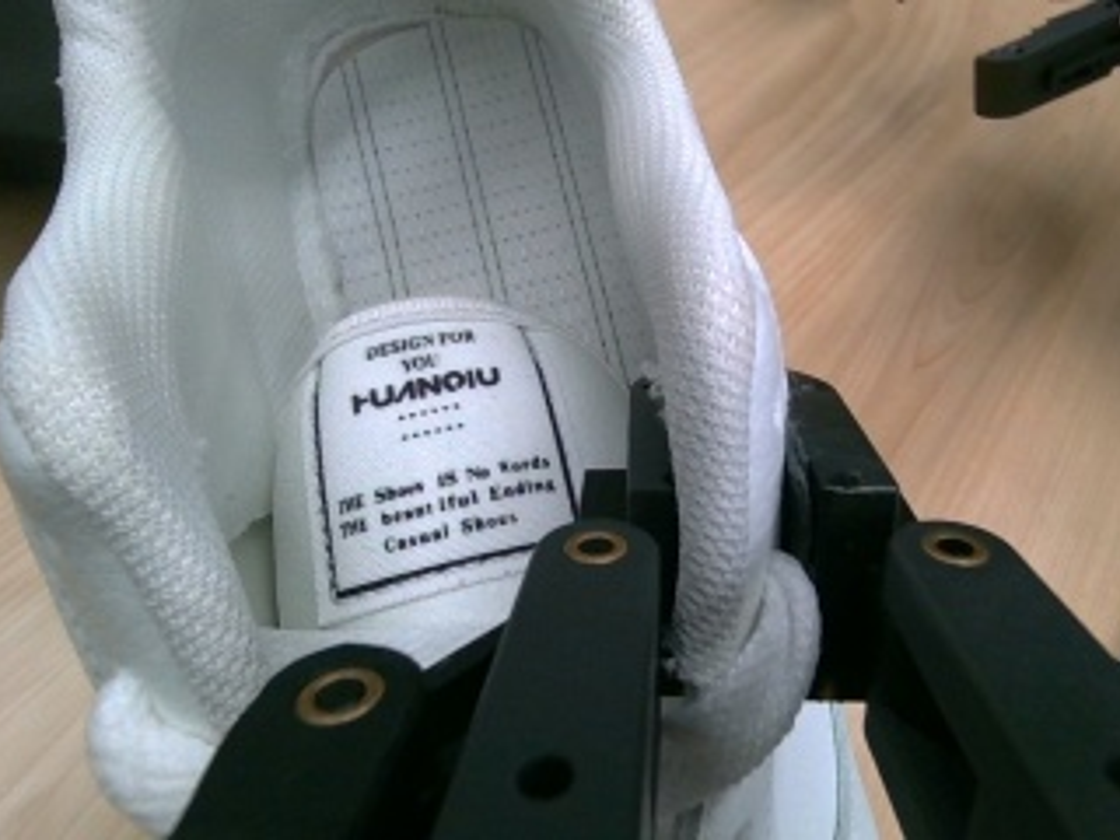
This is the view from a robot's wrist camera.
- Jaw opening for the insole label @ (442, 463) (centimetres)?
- Approx. 3.7 centimetres
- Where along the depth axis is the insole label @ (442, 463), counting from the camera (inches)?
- Approx. 4.5 inches
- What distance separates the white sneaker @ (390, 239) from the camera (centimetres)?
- Approx. 15.8 centimetres
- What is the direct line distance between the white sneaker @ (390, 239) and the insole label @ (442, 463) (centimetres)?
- Approx. 6.7 centimetres
